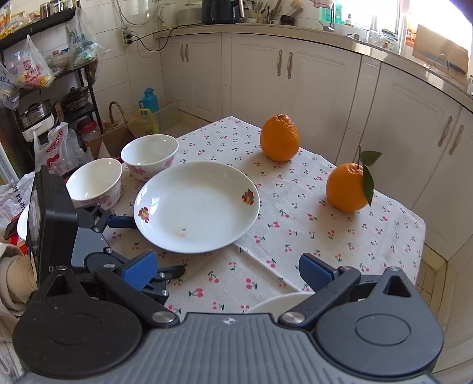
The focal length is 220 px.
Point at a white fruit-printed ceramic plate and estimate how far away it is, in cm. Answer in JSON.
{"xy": [196, 207], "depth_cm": 34.8}
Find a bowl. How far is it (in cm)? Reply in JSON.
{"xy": [148, 155], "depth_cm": 41.8}
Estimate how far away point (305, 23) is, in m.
1.043
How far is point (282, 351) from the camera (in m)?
0.040
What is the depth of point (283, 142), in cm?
39.4
